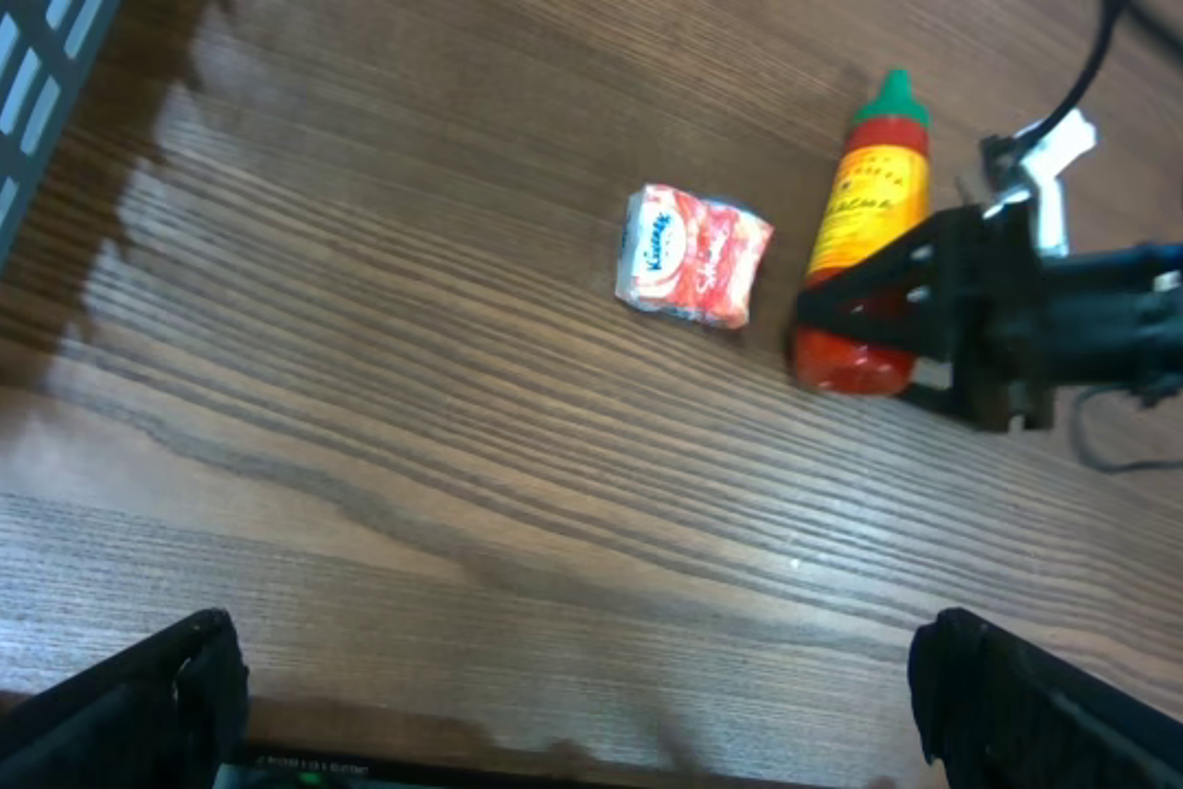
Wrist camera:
Suppose the bottle seen at (877, 209) leans over sideways onto the package. Which side of the bottle seen at (877, 209) should be propped, right or left, camera's view?
Left

Suppose the bottle seen at (877, 209) is pushed on its left side, camera view. Does it slide toward the package?
No

